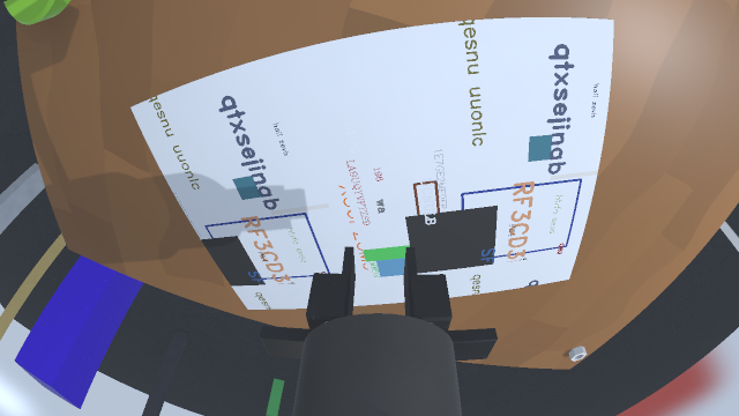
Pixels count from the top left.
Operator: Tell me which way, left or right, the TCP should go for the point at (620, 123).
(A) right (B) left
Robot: (A) right
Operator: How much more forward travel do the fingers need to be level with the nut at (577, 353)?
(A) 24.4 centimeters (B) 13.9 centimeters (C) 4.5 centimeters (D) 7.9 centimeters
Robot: (C) 4.5 centimeters
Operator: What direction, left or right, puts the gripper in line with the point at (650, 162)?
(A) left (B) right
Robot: (B) right
